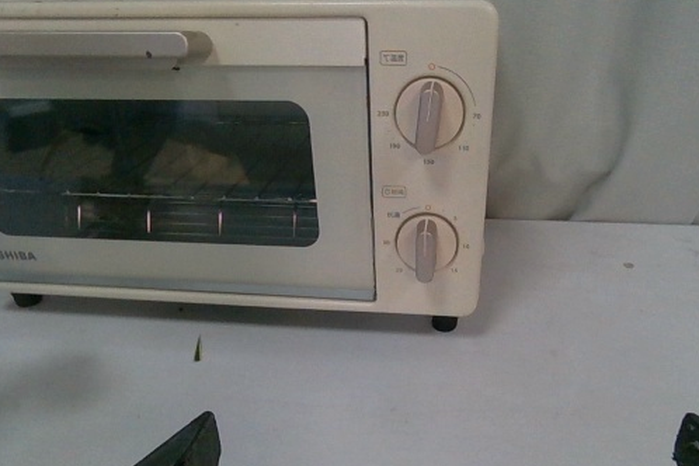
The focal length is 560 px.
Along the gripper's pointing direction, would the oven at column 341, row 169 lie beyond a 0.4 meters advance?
No.
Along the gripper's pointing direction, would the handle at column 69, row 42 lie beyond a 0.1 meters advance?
Yes.
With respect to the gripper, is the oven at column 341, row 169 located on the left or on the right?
left
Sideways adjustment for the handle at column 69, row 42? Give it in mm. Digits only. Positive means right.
-164
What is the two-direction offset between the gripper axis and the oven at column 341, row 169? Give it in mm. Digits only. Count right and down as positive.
(-36, 22)
